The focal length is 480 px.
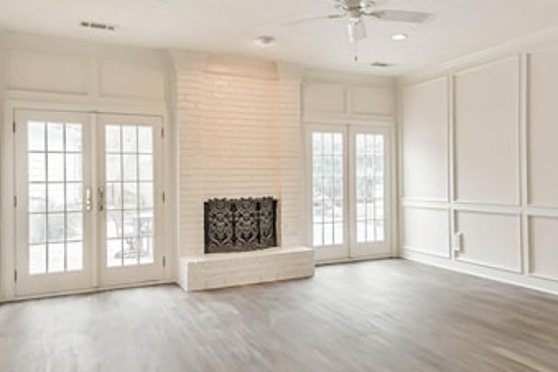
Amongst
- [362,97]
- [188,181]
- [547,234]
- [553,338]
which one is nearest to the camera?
[553,338]

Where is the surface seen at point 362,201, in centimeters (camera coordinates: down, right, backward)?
(24, 133, -734)

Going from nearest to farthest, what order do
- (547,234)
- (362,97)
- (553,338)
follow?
(553,338) → (547,234) → (362,97)

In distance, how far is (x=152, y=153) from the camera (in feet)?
19.8

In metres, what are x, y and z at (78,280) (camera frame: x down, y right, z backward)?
(1.07, -2.25, -5.73)

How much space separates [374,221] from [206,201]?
2.77 metres

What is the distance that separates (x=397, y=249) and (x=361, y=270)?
1.28m

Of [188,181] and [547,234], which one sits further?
[188,181]

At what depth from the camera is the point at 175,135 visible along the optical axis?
6.00 meters

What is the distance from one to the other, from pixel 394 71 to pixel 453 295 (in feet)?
11.6

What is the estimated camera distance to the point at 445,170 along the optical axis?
651cm

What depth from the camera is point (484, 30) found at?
497 cm

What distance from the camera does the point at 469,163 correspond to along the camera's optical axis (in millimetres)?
6086

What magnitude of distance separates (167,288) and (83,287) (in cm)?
92

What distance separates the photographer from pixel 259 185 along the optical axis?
642cm

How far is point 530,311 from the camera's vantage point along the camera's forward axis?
4.38m

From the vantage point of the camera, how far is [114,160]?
19.2 ft

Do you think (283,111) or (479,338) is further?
(283,111)

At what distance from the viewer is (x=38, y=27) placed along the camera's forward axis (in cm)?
523

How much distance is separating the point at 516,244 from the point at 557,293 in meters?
0.72

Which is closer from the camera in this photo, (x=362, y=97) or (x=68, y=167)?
(x=68, y=167)

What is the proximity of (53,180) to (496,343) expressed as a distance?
4811 mm

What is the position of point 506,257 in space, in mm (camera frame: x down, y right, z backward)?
(865, 2758, -5571)
